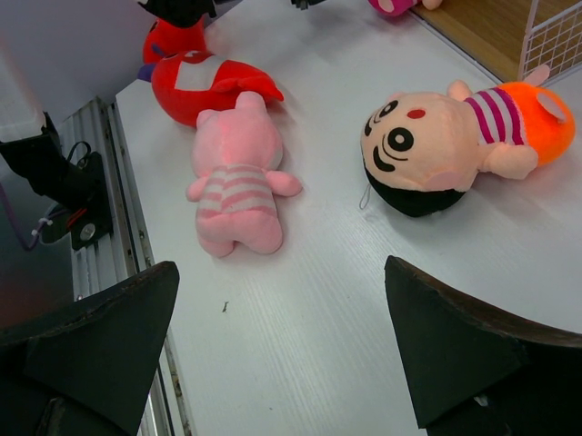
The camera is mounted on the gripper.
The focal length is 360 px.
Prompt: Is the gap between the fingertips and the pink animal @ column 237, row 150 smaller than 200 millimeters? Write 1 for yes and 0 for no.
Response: 0

